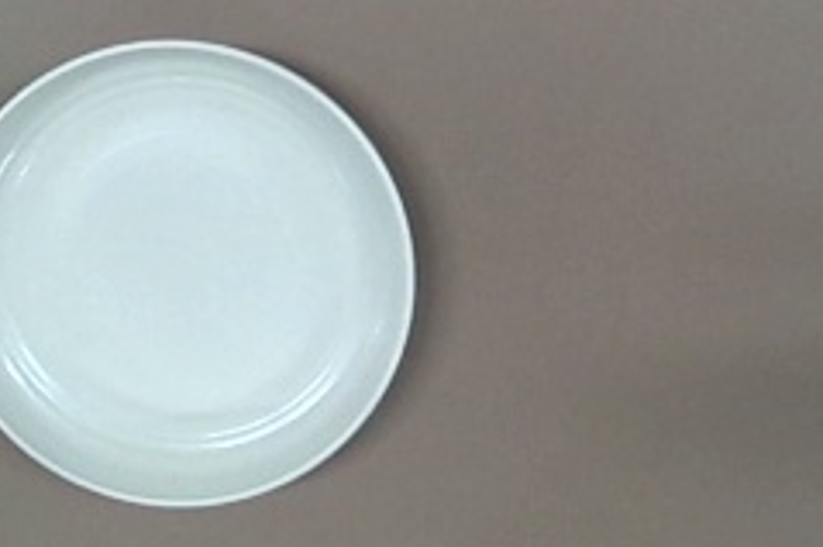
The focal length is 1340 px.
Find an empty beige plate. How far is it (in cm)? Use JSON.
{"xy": [173, 273], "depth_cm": 57.1}
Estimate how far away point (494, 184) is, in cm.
56.6
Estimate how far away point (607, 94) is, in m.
0.56
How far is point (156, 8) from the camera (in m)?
0.56
